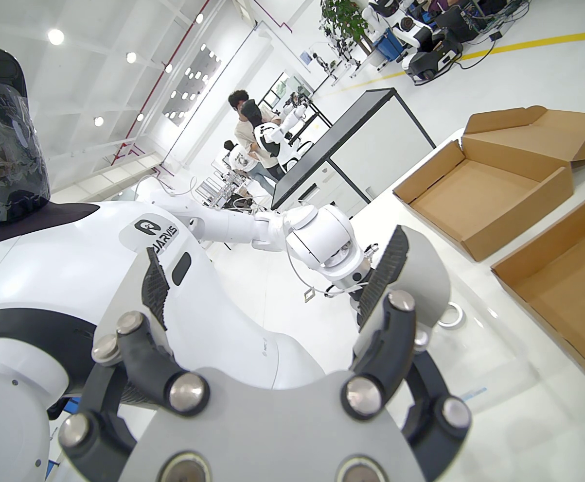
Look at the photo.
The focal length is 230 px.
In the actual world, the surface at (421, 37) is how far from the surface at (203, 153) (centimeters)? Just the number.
472.0
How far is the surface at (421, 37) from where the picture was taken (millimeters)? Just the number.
2534
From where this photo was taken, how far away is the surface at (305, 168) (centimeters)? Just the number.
114.3
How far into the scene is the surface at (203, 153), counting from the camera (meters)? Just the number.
5.474
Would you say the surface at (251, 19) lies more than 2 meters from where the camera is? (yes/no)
yes
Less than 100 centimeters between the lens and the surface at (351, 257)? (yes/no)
yes
